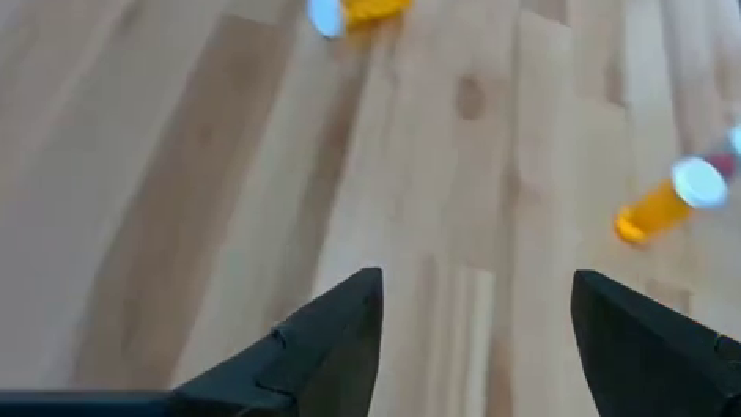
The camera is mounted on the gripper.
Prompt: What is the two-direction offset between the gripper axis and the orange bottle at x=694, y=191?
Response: 11.7 centimetres right / 2.5 centimetres down

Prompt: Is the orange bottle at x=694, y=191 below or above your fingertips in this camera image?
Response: above

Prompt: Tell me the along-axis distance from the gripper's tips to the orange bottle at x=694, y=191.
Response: 14.7 centimetres

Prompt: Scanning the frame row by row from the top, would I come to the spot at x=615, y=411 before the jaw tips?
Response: no

